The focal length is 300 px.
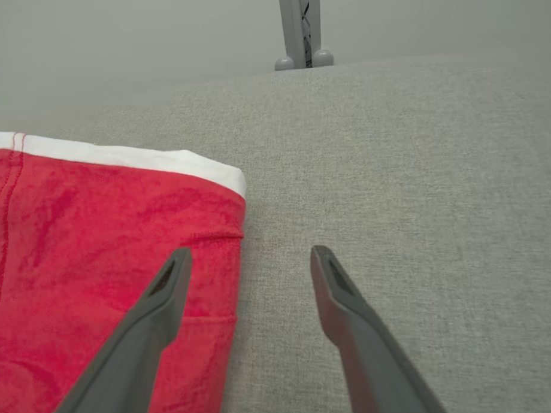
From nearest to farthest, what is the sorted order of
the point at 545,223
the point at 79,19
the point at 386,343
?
the point at 386,343 → the point at 545,223 → the point at 79,19

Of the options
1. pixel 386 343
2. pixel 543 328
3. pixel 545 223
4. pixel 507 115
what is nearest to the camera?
pixel 386 343

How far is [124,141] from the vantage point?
279mm

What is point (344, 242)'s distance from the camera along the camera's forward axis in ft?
0.579

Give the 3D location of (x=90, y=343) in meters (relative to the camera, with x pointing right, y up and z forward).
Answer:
(-0.091, -0.067, 0.131)

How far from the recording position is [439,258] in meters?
0.163

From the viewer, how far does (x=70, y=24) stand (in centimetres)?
54.0

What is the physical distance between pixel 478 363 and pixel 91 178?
0.206m

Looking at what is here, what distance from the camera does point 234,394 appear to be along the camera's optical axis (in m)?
0.135

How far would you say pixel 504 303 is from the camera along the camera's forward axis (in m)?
0.146

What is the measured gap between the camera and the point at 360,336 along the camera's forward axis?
0.227 feet

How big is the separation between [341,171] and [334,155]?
18mm

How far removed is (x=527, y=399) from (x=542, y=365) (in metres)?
0.017

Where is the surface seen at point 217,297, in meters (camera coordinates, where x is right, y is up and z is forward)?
(-0.028, -0.044, 0.138)

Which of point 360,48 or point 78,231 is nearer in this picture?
point 78,231

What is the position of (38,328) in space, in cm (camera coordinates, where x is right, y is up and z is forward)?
(-11.9, -6.1, 13.2)

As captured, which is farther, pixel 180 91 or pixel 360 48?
pixel 360 48

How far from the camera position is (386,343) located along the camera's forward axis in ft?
0.218

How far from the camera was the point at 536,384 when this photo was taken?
0.125 meters

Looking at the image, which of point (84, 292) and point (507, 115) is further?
point (507, 115)

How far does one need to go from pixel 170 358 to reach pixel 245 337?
0.137 ft

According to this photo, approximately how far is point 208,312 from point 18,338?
9.9 centimetres

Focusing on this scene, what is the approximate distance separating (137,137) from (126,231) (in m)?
0.168
